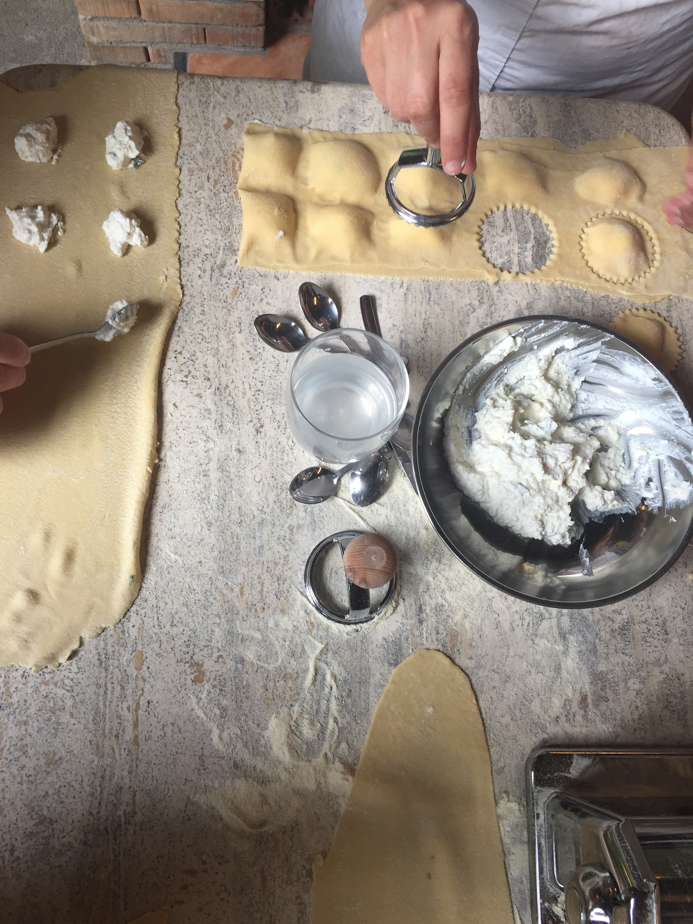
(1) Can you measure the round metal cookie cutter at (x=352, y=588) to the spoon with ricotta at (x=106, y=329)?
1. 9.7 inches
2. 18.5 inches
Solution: 1.
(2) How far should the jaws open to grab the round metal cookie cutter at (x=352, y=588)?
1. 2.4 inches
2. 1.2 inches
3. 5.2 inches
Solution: 1.
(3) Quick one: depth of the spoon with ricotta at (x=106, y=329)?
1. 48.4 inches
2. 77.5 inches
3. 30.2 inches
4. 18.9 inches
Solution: 4.
